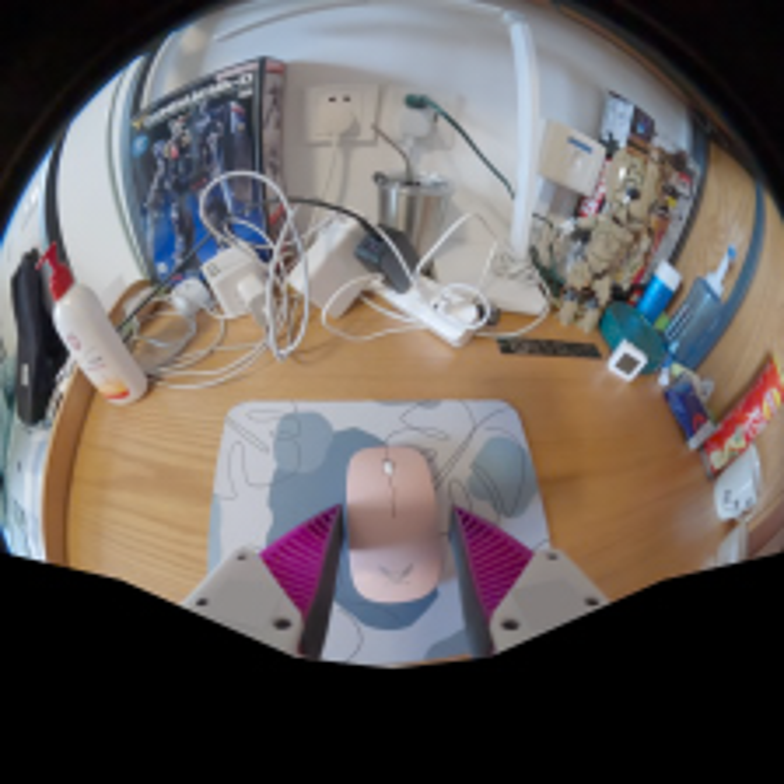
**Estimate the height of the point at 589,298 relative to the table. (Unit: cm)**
The point at 589,298 is 4 centimetres above the table.

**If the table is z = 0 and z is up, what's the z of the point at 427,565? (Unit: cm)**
Measured up from the table, the point at 427,565 is at 3 centimetres.

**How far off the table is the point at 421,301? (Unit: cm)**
The point at 421,301 is 3 centimetres above the table.

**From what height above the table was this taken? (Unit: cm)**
The lens's height over the table is 22 centimetres.

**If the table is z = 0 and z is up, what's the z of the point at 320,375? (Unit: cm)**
The point at 320,375 is 0 centimetres above the table.

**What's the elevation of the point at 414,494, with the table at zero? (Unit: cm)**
Relative to the table, the height of the point at 414,494 is 3 centimetres.

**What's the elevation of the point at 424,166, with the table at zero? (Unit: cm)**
Measured up from the table, the point at 424,166 is at 14 centimetres.

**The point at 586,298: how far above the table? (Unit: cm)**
The point at 586,298 is 4 centimetres above the table.

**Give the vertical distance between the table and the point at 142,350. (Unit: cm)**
The point at 142,350 is 0 centimetres above the table.

